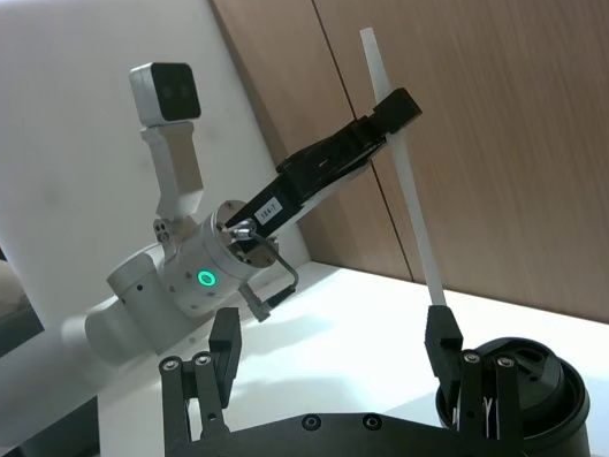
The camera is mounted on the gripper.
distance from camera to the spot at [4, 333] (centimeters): 159
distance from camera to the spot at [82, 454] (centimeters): 176
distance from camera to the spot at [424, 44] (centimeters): 49
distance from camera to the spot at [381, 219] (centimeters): 72
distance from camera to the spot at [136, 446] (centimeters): 59
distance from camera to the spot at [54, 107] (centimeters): 75
